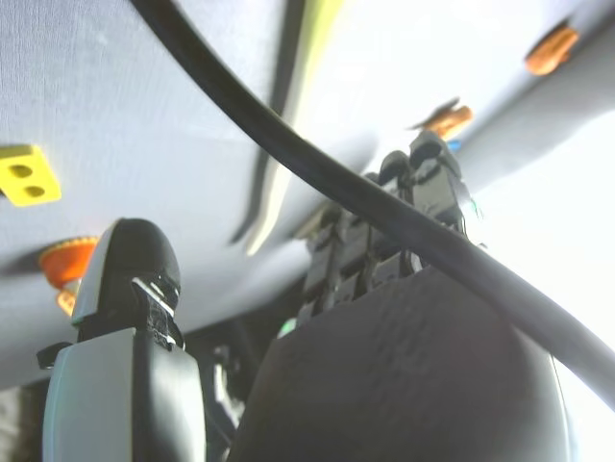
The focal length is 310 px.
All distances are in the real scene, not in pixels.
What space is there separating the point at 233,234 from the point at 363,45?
0.265m

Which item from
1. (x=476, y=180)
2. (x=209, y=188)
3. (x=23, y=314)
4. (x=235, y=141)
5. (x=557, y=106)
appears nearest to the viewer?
(x=235, y=141)

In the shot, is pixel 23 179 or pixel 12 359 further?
pixel 12 359

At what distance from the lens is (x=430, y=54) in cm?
25.9

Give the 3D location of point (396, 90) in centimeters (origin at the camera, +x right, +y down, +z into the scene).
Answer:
(6.4, -13.5, 28.4)

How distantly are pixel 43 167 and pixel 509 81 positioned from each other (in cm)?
45.2

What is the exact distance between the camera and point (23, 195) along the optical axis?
18.6cm

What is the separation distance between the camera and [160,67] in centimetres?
16.7

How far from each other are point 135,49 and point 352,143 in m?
0.217

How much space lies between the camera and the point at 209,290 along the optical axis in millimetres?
564

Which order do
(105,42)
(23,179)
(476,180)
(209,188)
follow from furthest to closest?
(476,180) → (209,188) → (23,179) → (105,42)

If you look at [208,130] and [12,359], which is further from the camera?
[12,359]

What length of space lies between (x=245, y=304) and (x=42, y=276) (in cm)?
57.4

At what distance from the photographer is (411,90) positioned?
29.6 cm

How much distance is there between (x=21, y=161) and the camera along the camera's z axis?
16.6 centimetres

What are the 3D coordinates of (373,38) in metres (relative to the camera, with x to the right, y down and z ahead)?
(0.033, -0.139, 0.214)

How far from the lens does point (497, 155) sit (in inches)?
18.61

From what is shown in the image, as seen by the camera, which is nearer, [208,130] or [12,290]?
[208,130]

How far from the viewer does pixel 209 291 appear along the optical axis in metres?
0.571

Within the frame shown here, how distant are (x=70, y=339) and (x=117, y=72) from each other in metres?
0.471

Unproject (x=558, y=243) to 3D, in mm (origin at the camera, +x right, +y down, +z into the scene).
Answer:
(363, 7, 482)

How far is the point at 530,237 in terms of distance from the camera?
503 mm

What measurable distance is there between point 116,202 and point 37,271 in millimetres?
115
